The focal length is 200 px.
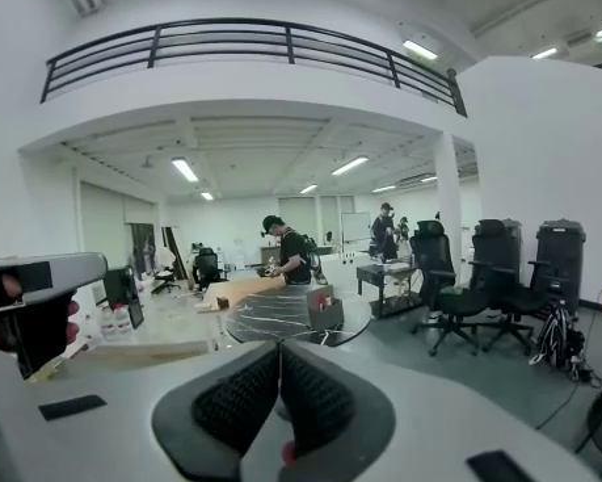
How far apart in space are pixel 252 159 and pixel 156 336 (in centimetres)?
377.3

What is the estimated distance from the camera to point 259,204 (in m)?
6.100

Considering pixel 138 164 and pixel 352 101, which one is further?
pixel 138 164

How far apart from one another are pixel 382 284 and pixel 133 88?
3328 millimetres

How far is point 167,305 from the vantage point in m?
3.684

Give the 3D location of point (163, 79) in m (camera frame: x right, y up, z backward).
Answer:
(-1.272, 1.561, -1.316)

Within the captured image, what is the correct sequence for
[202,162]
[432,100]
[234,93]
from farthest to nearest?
[202,162]
[432,100]
[234,93]

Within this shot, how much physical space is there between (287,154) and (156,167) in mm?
2770

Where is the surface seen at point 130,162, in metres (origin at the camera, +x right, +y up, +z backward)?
(-3.124, 1.490, -2.773)

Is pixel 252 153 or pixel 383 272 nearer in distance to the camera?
pixel 383 272

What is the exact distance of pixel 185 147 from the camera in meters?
2.818

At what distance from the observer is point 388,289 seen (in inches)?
130.79

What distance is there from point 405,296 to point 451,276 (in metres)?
1.363

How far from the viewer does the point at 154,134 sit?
215.3 centimetres

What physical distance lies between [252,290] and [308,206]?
4.405 meters

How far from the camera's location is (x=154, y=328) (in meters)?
2.589

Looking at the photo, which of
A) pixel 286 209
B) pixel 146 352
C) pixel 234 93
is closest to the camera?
pixel 234 93

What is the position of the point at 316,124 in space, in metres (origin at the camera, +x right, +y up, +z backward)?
(0.262, 1.757, -2.753)

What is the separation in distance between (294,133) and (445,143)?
2.338 metres

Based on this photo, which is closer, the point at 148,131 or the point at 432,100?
the point at 148,131

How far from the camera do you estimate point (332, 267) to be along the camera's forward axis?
488.3 cm

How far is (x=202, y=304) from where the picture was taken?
5.909 ft

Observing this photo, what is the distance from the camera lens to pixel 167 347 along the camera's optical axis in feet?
6.687
